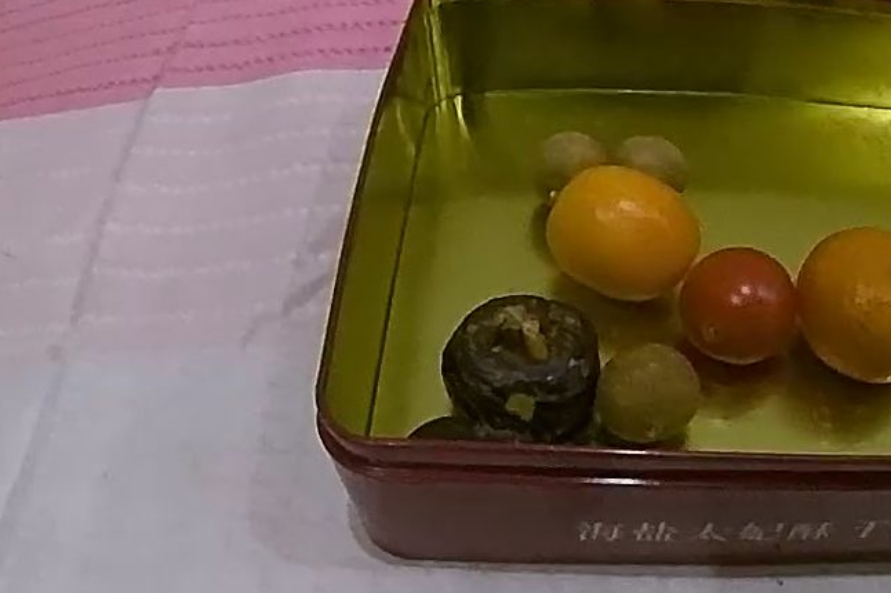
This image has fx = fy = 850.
If the image were rotated 90 degrees counterclockwise, would the red tomato at (735, 299) be below or above the dark wrinkled fruit at (520, 362)? Above
Which side of the red tomato at (735, 299) is the dark wrinkled fruit at (520, 362) not on, left or right? Right
